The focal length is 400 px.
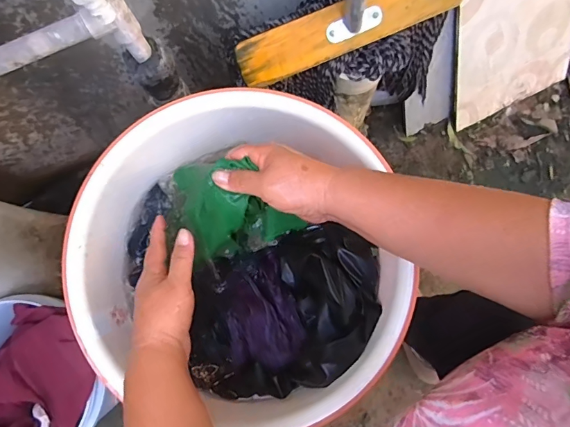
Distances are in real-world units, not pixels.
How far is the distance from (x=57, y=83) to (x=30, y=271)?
320 millimetres

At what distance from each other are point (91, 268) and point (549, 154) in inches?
37.98

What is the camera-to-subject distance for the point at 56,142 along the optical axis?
775mm

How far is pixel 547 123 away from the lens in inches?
36.34

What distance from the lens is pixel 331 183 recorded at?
34.0 cm

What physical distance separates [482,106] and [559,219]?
2.345 ft

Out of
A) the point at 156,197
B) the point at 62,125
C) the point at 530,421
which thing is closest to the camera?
the point at 530,421

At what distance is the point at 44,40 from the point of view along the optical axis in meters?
0.424

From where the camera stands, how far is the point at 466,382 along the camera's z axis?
28.1cm

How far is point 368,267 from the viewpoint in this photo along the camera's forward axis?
45.0 centimetres

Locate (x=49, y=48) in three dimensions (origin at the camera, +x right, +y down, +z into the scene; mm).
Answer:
(-252, -176, 429)

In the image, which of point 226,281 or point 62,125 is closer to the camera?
point 226,281

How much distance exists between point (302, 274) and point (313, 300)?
0.030 metres

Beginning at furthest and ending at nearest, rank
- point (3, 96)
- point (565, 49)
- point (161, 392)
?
point (565, 49)
point (3, 96)
point (161, 392)

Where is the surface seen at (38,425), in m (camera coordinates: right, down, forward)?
(-0.377, 0.325, 0.612)

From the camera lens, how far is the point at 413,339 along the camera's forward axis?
69.3 centimetres

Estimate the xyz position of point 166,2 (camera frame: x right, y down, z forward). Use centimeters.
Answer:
(-18.1, -32.2, 61.1)

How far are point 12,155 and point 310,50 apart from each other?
569mm

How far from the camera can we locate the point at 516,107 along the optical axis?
0.930 m

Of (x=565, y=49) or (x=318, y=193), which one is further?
(x=565, y=49)

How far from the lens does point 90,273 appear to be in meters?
0.440

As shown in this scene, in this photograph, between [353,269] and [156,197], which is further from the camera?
[156,197]

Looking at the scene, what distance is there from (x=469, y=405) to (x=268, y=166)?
237 mm
